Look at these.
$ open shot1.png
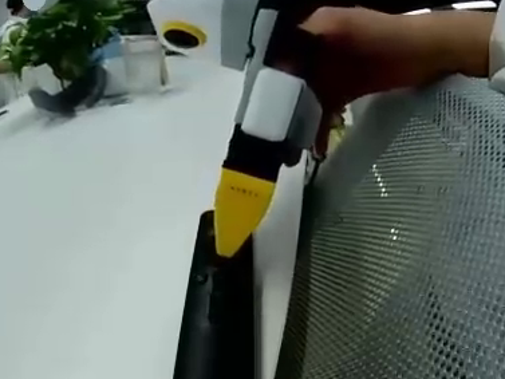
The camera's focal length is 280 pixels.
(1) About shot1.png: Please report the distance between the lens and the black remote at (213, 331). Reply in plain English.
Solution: Its depth is about 121 millimetres.
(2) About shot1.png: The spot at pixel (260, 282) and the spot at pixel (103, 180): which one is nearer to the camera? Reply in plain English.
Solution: The spot at pixel (260, 282) is nearer.
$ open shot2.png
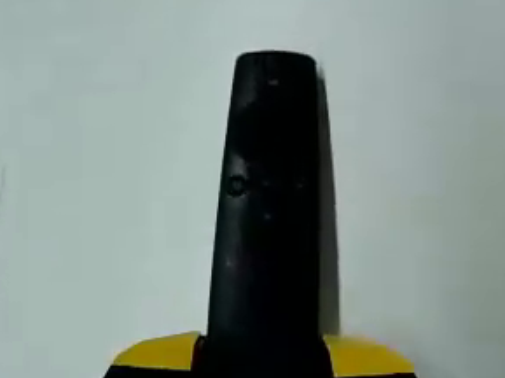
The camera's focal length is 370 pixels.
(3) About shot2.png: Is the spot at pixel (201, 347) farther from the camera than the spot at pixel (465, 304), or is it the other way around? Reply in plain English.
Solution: The spot at pixel (465, 304) is more distant.
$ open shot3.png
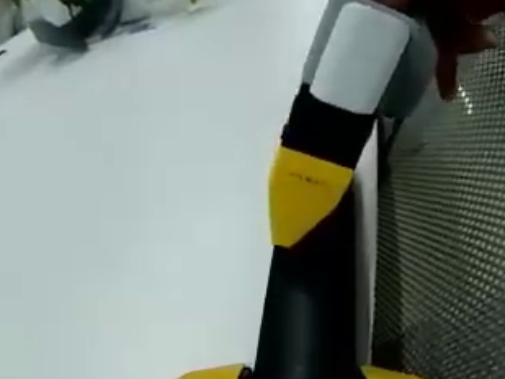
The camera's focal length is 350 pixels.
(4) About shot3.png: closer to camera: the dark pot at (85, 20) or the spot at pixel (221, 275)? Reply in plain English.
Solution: The spot at pixel (221, 275) is nearer the lens.
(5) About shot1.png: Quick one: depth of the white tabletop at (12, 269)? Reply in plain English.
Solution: The depth is 156 millimetres.
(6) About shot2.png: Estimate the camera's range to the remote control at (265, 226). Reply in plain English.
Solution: Looks like 124 millimetres.
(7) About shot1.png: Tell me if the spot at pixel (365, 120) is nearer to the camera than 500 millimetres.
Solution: Yes
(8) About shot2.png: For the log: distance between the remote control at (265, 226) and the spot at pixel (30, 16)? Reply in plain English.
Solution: Around 338 millimetres, point to point.
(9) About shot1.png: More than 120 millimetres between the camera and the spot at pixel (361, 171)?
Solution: Yes
